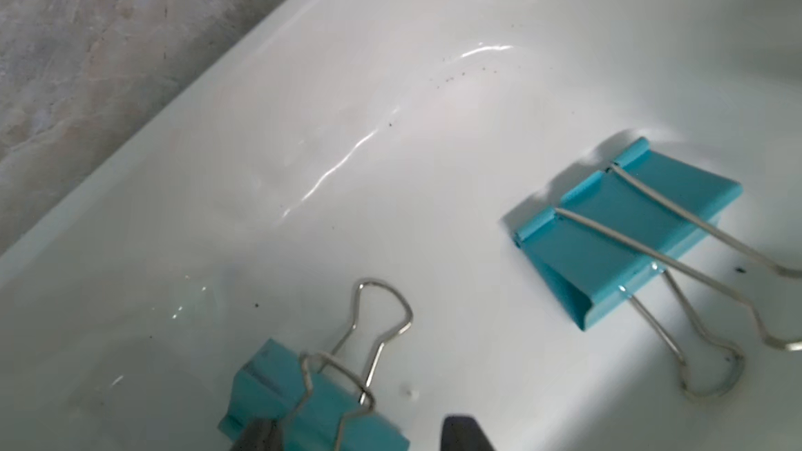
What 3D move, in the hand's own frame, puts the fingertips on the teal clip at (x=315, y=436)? 1.2 cm left, 3.0 cm down, 2.2 cm forward
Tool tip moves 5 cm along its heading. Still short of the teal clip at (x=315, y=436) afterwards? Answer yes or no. No
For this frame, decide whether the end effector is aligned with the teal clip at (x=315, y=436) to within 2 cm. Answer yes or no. No
